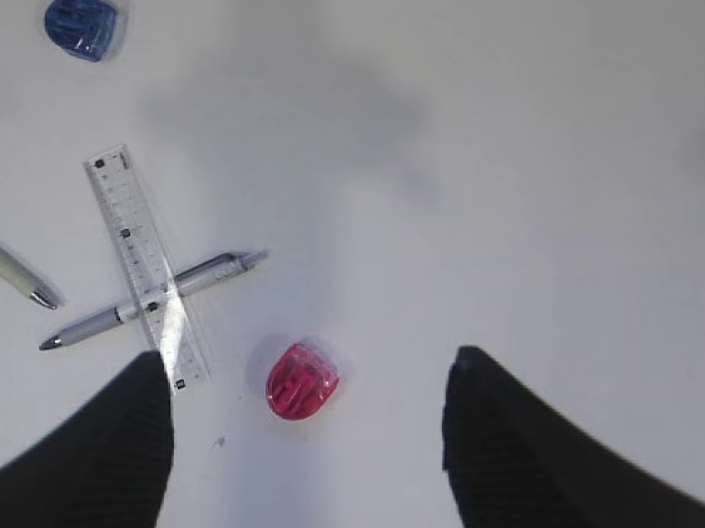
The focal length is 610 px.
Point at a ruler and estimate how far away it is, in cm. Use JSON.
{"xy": [144, 263], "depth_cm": 38.7}
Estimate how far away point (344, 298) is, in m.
0.379
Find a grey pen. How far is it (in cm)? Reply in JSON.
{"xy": [149, 302], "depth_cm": 38.2}
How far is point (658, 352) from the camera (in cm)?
36.1
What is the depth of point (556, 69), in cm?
37.7
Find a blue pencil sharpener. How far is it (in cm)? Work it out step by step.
Pixel: (83, 26)
Endpoints: (45, 14), (112, 36)
Size in the image = sqrt((112 - 45)^2 + (36 - 14)^2) = 71 px
Actual size: about 4.2 cm
Distance from the camera = focal length * actual size / size in the image = 610 * 4.2 / 71 = 36.1 cm
